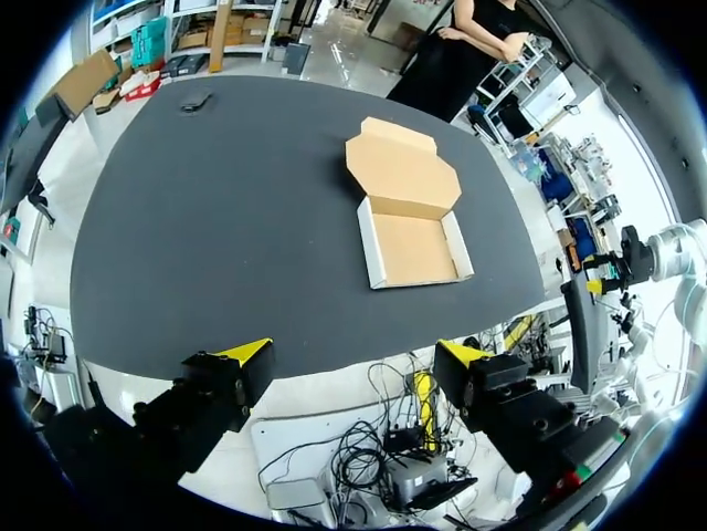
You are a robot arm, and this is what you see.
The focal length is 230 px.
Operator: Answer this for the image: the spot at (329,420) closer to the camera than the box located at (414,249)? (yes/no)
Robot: no
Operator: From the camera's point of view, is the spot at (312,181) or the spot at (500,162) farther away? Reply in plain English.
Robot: The spot at (500,162) is deeper.
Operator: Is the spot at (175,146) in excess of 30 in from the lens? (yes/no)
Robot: no
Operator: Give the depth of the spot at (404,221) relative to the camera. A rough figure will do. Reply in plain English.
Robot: 17 in or so.
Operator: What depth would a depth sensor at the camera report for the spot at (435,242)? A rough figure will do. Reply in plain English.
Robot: Close to 17 in.
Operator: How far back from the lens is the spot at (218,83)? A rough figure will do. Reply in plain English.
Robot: Somewhere near 16 in.
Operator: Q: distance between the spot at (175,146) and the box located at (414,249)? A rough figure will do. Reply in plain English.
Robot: About 20 in apart.
